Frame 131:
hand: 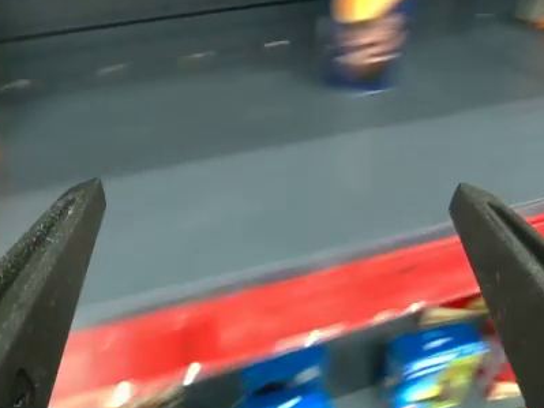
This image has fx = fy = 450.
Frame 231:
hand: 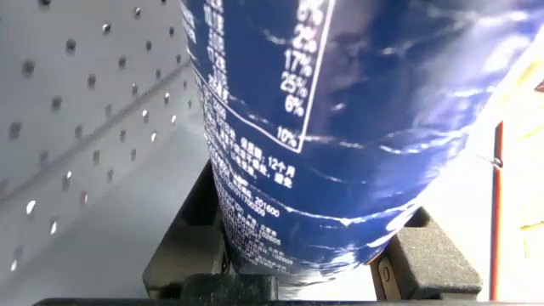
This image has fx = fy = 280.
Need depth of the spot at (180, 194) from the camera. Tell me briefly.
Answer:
8.5 inches from the camera.
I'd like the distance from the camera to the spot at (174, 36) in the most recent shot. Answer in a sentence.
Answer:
That's 7.8 inches.
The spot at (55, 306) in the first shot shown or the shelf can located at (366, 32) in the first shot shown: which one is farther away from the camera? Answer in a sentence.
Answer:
That would be the shelf can located at (366, 32) in the first shot shown.
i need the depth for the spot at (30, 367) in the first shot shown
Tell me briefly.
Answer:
About 3.0 inches from the camera.
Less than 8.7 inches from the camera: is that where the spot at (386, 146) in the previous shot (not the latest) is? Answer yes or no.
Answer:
No.
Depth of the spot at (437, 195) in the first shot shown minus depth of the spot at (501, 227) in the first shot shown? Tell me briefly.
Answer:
Just about 7.8 inches.
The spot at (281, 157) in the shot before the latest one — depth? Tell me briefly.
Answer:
Approximately 13.4 inches.
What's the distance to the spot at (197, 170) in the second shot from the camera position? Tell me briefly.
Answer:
About 9.0 inches.
